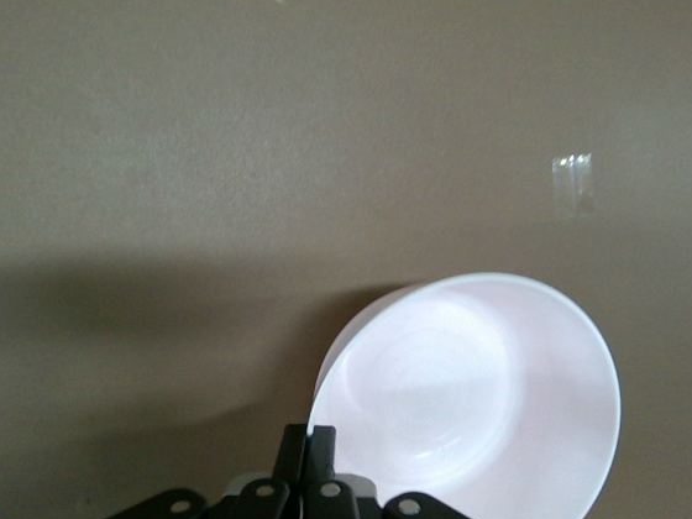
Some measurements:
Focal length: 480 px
- How far back from the lens is the surface at 424,310 (inches)?
- Approximately 7.9 inches.
- Of the surface at 488,494 and the surface at 8,400, is the latter farther from the camera?
- No
- Depth of the surface at 143,483 from the viewer (inches)?
- The camera is 7.2 inches from the surface at 143,483.
- Which is further off, the surface at 279,35 or the surface at 661,350?
- The surface at 661,350, by depth.
- Find out if the surface at 424,140 is farther than 17 inches from the camera
- No
- Find the distance between the surface at 8,400 and the surface at 279,35. In inches, please.
- About 6.6 inches, straight-line.
- Not the pixel distance, the real one: how far is the surface at 424,310 from the surface at 143,483 (inches)?
- About 5.2 inches, straight-line.
- what's the real distance the surface at 424,140 to the surface at 661,350
In inches, please.
- ~7.2 inches
